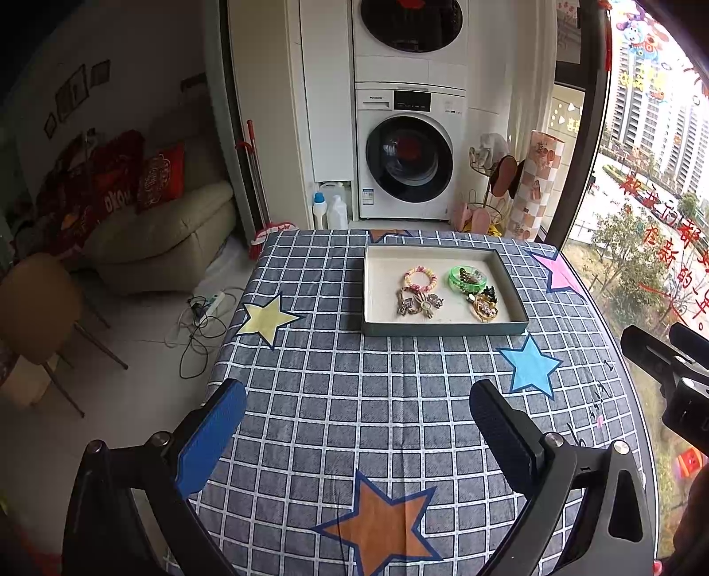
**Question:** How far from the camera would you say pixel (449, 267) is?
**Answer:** around 0.555 metres

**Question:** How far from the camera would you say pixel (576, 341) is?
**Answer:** around 0.407 metres

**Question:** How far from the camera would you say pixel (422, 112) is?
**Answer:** around 1.166 metres

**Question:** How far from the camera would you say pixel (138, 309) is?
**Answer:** around 1.256 metres

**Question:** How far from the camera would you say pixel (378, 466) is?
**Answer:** around 0.305 metres

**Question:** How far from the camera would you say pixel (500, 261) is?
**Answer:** around 0.524 metres

